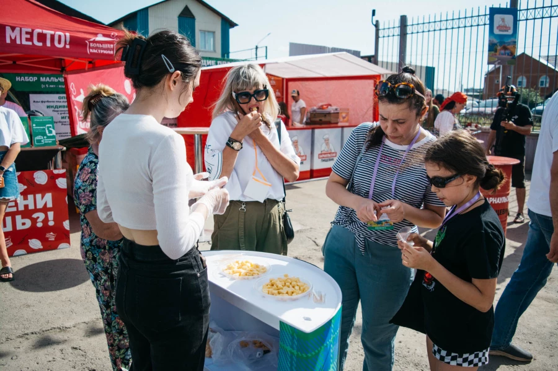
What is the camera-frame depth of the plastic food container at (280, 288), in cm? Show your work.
Opposite edges: (256, 286), (311, 286)
Real size across the line of sight ≈ 24.9 cm
Size in the image = 311 - 256 = 55 px
Focal length ≈ 410 px
Depth = focal length × real size / size in the image = 410 × 24.9 / 55 = 185.6 cm
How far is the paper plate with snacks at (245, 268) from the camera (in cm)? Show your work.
Opposite edges: (221, 268), (269, 268)
Real size across the line of sight ≈ 24.7 cm
Size in the image = 269 - 221 = 48 px
Depth = focal length × real size / size in the image = 410 × 24.7 / 48 = 211.0 cm
